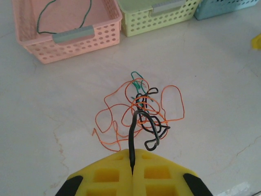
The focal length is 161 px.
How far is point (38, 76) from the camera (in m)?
0.360
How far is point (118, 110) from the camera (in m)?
0.333
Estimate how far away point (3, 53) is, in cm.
38.4
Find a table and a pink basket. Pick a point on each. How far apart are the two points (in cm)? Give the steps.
Table: pixel (212, 81), depth: about 36.3 cm
Pink basket: pixel (81, 43), depth: about 34.5 cm
Difference in the image plane: about 30.3 cm
Depth difference = 36.3 - 34.5 = 1.8 cm
Distance = sqrt(difference in the image plane^2 + depth difference^2) = sqrt(30.3^2 + 1.8^2) = 30.4 cm
